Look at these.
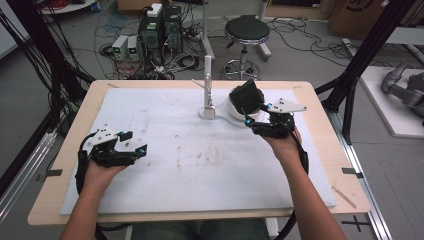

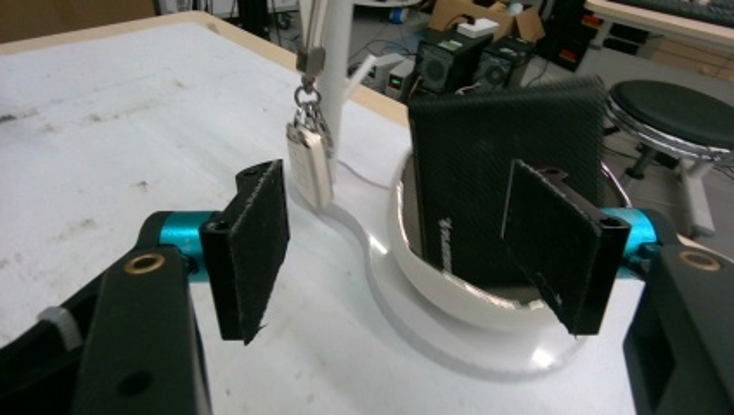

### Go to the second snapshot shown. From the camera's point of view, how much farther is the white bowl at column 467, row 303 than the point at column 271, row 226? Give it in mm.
about 100mm

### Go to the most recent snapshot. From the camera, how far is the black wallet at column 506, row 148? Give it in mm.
about 194mm

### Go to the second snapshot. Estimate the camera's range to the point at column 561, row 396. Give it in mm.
about 224mm

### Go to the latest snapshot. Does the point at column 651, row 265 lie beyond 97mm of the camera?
nope

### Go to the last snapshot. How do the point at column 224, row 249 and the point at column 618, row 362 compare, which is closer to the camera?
the point at column 224, row 249

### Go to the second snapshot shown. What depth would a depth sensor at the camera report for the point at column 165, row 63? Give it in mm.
about 470mm

